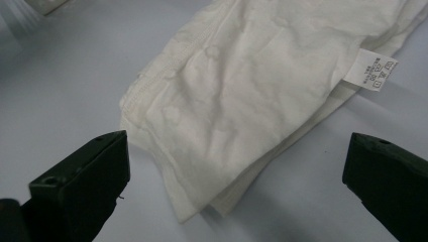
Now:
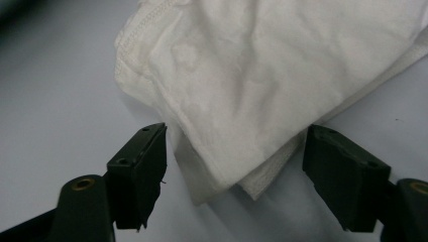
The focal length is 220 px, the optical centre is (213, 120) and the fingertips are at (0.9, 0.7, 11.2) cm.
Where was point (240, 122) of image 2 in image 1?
[210, 160]
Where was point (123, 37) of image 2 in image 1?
[126, 101]
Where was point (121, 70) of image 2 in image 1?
[125, 124]
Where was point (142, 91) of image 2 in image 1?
[141, 140]
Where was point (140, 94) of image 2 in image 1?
[139, 142]
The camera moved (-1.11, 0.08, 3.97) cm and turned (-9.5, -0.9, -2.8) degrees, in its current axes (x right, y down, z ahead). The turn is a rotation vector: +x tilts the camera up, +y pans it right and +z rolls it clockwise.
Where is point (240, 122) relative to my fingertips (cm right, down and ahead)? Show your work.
Match in image 1: (210, 160)
Lens distortion: small
Without the rotation = (210, 160) rotated by (9.5, 0.9, 2.8) degrees = (212, 123)
Parallax in x = 212 - 240 = -28 px
Pixels from centre = 212 - 213 = -1 px
Depth = (focal length * move right - pixels from centre * move ahead) / parallax = (220 * (-1.11) - (-1) * 3.97) / (-28) = (-244.2 - (-3.97)) / (-28) = -240.23 / (-28) = 8.6 cm
Right of the camera = (x - centre x) * depth / focal length = (240 - 213) * 8.6 / 220 = 1.1 cm
Down from the camera = (y - centre y) * depth / focal length = (122 - 120) * 8.6 / 220 = 0.1 cm
Offset = (right, down, depth) - fingertips = (1.1, 0.1, 8.6) - (0.9, 0.7, 11.2) = (0.2, -0.6, -2.6) cm
Between the fingers? maybe
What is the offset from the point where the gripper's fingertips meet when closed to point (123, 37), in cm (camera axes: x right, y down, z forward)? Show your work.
Match in image 1: (126, 101)
Lens distortion: small
Without the rotation = (126, 101) rotated by (9.5, 0.9, 2.8) degrees = (129, 59)
Parallax in y = 59 - 37 = 22 px
Pixels from centre = 59 - 120 = -61 px
Depth = (focal length * move down - pixels from centre * move ahead) / parallax = (220 * 0.08 - (-61) * 3.97) / 22 = (17.6 - (-242.17)) / 22 = 259.77 / 22 = 11.8 cm
Right of the camera = (x - centre x) * depth / focal length = (123 - 213) * 11.8 / 220 = -4.8 cm
Down from the camera = (y - centre y) * depth / focal length = (37 - 120) * 11.8 / 220 = -4.5 cm
Offset = (right, down, depth) - fingertips = (-4.8, -4.5, 11.8) - (0.9, 0.7, 11.2) = (-5.7, -5.2, 0.6) cm
Between the fingers? no
